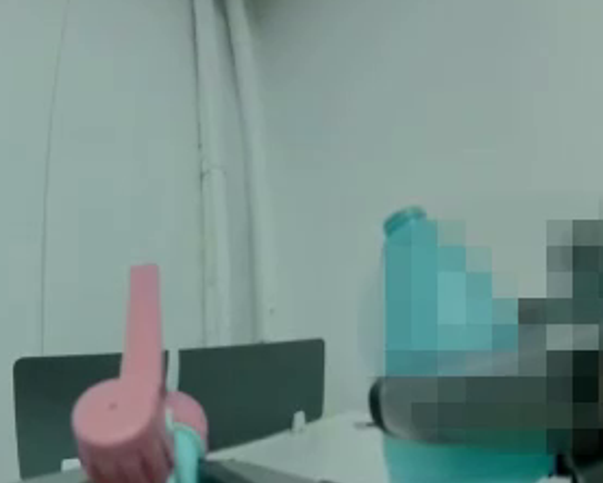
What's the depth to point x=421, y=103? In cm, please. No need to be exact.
95 centimeters.

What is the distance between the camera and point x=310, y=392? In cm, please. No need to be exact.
85 centimeters.

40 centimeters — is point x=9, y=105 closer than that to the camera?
No.

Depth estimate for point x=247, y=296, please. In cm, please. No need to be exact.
111 centimeters.

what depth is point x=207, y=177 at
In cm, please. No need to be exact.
104 centimeters.

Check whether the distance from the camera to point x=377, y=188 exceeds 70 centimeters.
Yes.

